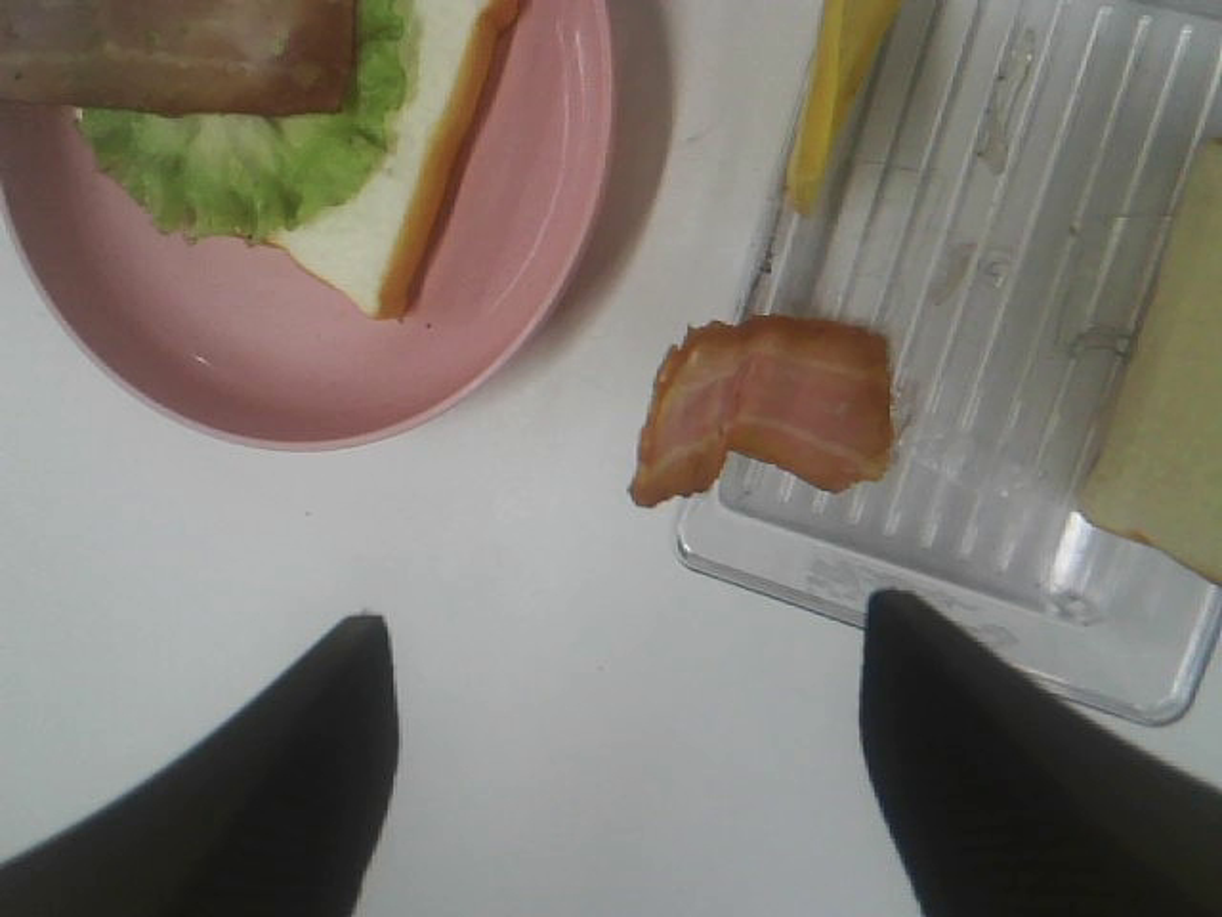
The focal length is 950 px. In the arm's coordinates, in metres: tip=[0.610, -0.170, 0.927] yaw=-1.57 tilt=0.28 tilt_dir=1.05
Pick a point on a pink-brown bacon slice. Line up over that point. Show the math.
Pink-brown bacon slice: at (791, 392)
Spot straight below the gripper: (719, 441)
Gap right in the image ≈ 0.015 m
Gap up in the image ≈ 0.003 m
Image right, in the arm's axes = (cos(yaw), sin(yaw)) = (cos(-1.57), sin(-1.57)) = (0.001, -1.000)
Image up, in the arm's axes = (-sin(yaw), cos(yaw)) = (1.000, 0.001)
Move = gap right × image right + gap up × image up = 0.015 × (0.001, -1.000) + 0.003 × (1.000, 0.001) = (0.003, -0.015) m
New position = tip + move = (0.610, -0.170) + (0.003, -0.015) = (0.613, -0.185) m
Distance to move = √(0.003² + (-0.015)²) = 0.015 m
Lined up before the move (within 0.02 m)? 0.015 < 0.02, so yes
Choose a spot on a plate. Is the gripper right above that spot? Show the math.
Plate: at (214, 329)
Spot straight below the gripper: (719, 441)
Gap right in the image ≈ -0.179 m
Gap up in the image ≈ 0.014 m
Image right, in the arm's axes = (cos(yaw), sin(yaw)) = (cos(-1.57), sin(-1.57)) = (0.001, -1.000)
Image up, in the arm's axes = (-sin(yaw), cos(yaw)) = (1.000, 0.001)
Move = gap right × image right + gap up × image up = -0.179 × (0.001, -1.000) + 0.014 × (1.000, 0.001) = (0.014, 0.179) m
New position = tip + move = (0.610, -0.170) + (0.014, 0.179) = (0.624, 0.009) m
Distance to move = √(0.014² + 0.179²) = 0.180 m
Lined up (within 0.02 m)? 0.180 ≥ 0.02, so no
